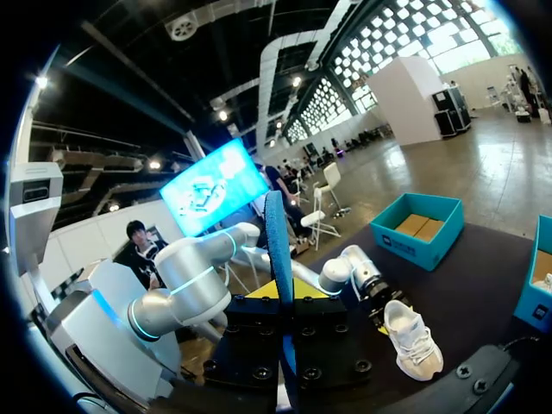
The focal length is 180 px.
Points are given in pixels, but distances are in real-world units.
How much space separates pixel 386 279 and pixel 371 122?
7368 millimetres

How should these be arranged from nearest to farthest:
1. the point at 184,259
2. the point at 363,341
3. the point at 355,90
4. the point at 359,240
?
1. the point at 184,259
2. the point at 363,341
3. the point at 359,240
4. the point at 355,90

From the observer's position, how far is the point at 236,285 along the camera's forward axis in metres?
3.018

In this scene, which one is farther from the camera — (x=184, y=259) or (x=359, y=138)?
(x=359, y=138)

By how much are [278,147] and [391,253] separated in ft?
22.766

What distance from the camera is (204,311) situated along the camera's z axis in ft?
1.000

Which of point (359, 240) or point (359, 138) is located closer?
point (359, 240)

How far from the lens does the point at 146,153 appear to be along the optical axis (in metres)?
4.031

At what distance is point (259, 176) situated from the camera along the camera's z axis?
1776 millimetres

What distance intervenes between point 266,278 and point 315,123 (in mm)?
6579

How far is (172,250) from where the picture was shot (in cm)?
31.5

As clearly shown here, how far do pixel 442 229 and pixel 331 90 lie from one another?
7626 millimetres

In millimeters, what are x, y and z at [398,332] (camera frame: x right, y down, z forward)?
(277, 304, 321)

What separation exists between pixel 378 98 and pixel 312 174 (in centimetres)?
379.2

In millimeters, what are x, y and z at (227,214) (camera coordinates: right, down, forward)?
(-620, 23, 1779)

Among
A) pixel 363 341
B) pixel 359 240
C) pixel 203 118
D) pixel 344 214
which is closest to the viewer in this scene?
pixel 363 341

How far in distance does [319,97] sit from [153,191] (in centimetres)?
717.2

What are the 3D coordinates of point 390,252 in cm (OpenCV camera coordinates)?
(47.8, 18.8, 74.1)

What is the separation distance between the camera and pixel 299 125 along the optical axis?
22.818 ft

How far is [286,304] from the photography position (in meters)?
0.086

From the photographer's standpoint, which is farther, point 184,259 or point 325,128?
point 325,128

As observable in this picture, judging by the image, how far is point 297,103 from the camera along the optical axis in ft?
22.205

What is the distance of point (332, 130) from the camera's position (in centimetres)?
678.7
